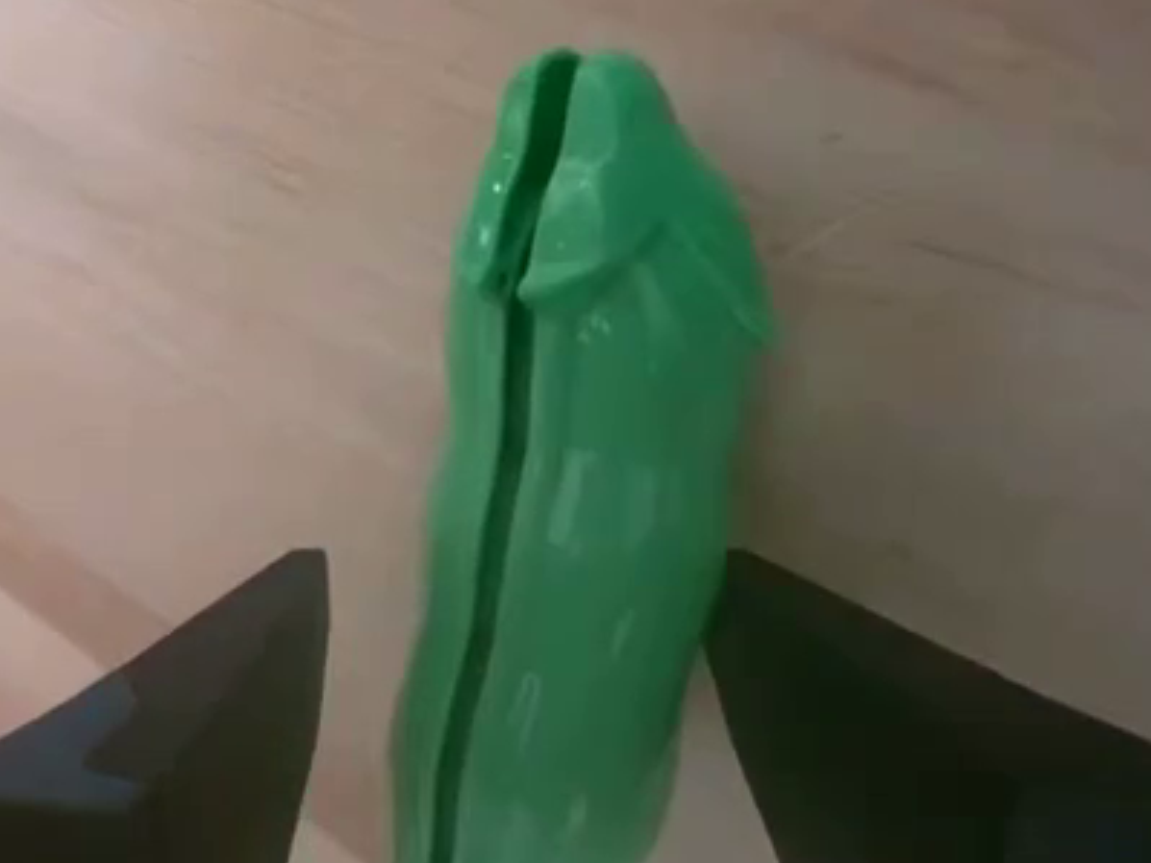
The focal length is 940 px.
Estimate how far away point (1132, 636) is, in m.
0.095
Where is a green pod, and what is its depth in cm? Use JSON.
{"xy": [607, 301], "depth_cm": 8.7}
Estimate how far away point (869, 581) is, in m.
0.104
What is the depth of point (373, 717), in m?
0.130
